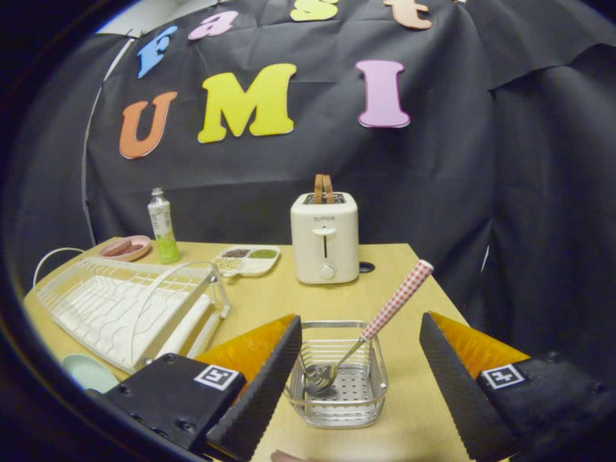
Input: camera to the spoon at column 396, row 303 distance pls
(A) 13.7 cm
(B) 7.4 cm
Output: (A)
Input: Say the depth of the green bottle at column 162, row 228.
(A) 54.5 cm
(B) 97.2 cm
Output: (A)
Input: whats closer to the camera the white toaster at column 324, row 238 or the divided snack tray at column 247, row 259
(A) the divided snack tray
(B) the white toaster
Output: (B)
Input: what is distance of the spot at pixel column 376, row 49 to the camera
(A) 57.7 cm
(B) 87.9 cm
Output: (A)
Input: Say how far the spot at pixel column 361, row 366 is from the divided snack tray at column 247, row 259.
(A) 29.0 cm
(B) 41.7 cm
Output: (B)
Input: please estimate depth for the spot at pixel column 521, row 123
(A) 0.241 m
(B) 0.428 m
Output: (B)
